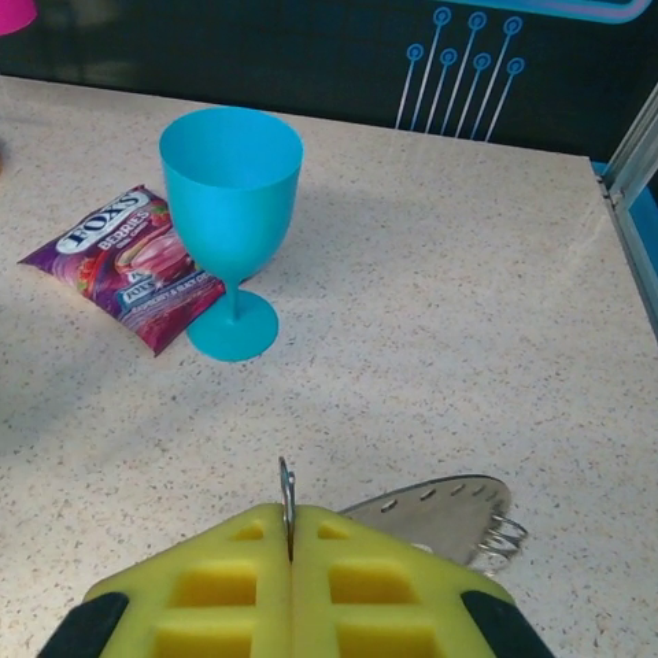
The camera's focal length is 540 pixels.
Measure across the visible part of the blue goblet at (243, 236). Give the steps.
Physical size ≈ 18.2 cm
Opposite edges: (225, 107), (261, 353)
Size in the image = √((261 - 225)² + (353 - 107)²) = 249 px
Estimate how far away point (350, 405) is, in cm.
40.0
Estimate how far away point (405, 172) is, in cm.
59.1
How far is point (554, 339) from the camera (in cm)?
45.4
